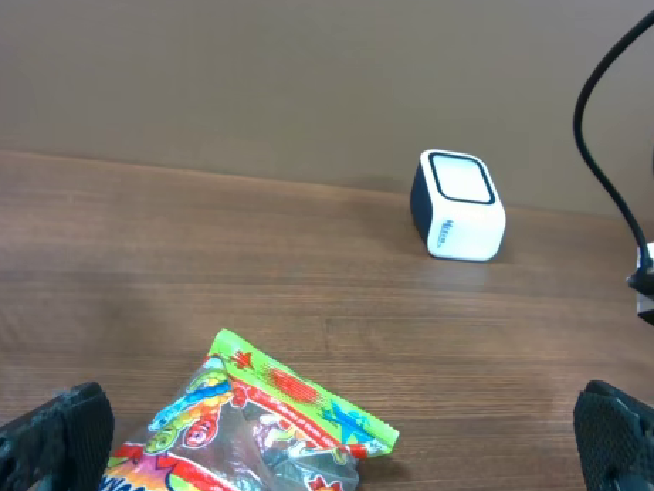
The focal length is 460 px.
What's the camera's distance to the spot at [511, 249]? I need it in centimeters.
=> 57.0 centimeters
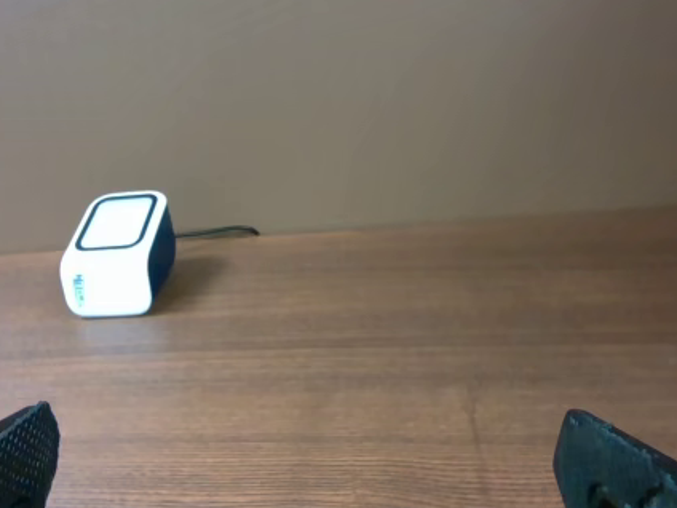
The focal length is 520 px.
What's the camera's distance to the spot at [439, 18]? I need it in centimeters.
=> 53.3 centimeters
